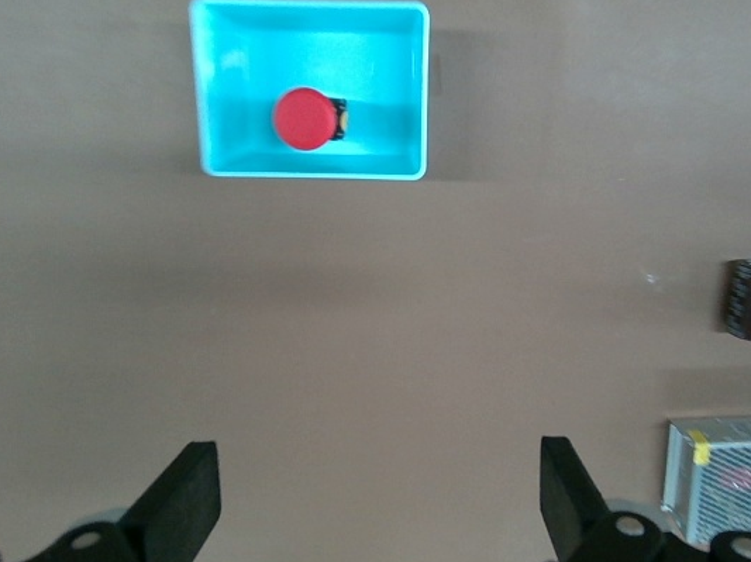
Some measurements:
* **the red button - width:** 4 cm
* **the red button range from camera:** 35 cm
